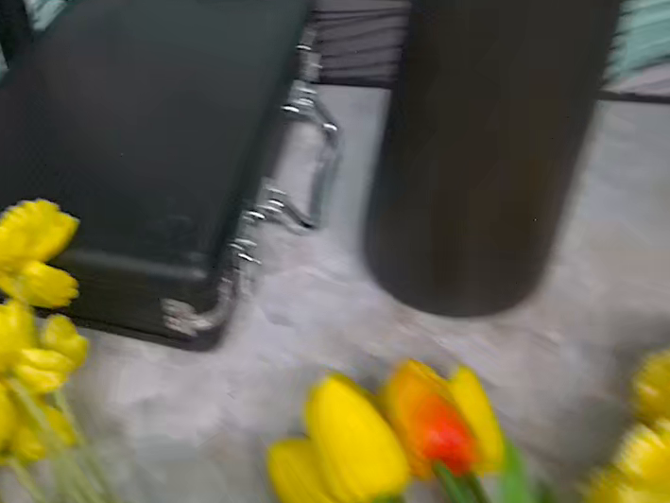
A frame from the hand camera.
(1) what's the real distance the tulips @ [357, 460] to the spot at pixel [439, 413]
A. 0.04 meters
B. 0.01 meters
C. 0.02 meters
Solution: A
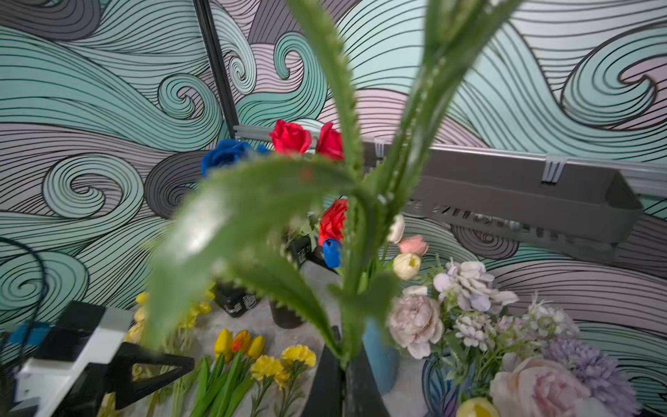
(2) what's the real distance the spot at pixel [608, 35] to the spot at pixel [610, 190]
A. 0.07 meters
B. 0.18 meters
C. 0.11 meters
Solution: B
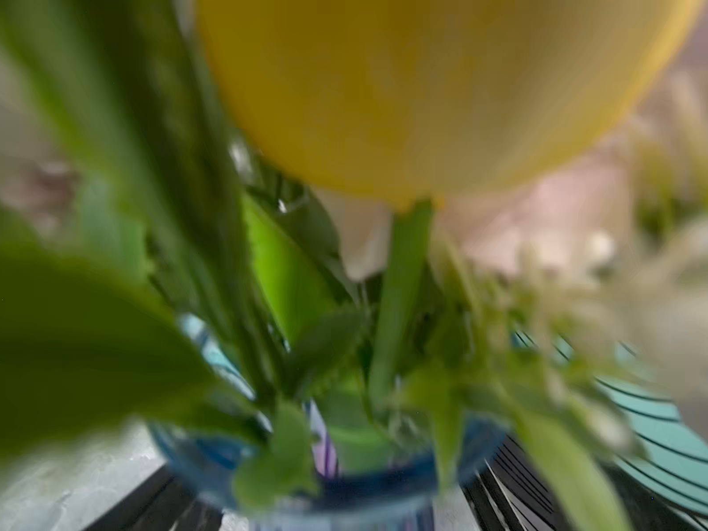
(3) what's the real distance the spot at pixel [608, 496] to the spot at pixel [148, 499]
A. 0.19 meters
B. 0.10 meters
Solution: B
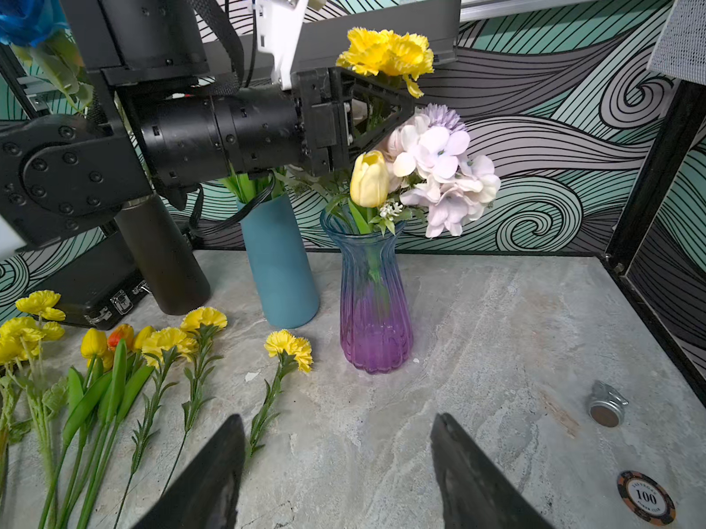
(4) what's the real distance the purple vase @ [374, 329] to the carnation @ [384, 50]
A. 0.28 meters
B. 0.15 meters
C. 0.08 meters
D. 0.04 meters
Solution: A
